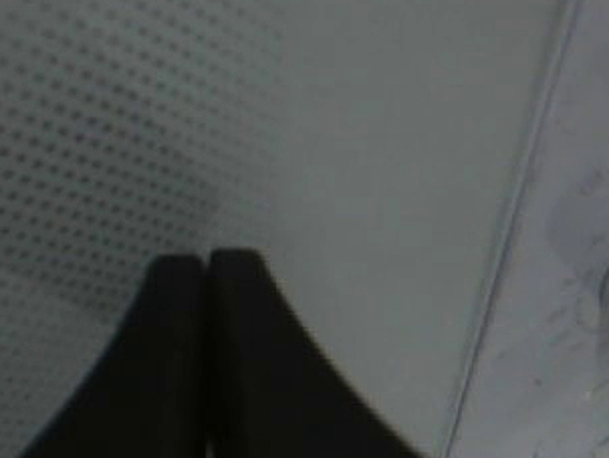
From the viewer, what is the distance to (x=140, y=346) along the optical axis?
9.5cm

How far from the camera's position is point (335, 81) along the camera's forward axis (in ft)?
0.423

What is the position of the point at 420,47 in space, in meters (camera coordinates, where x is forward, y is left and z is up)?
(0.135, -0.016, 0.025)

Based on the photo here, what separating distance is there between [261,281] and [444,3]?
1.89 inches

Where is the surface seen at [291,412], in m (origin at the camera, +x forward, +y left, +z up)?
(0.085, 0.001, -0.015)

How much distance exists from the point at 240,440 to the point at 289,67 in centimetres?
5.4

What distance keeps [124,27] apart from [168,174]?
2.3 cm

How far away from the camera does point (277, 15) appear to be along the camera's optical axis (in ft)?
0.379

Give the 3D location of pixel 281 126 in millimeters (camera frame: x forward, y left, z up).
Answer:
(128, 3, 13)

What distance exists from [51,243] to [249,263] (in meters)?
0.024

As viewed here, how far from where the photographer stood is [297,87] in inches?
4.93

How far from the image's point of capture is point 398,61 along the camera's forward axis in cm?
13.4

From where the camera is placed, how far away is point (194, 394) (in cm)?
9.4

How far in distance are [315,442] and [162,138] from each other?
48mm

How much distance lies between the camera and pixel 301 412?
3.35 inches

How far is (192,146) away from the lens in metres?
0.120

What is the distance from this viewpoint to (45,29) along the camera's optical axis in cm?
9.7
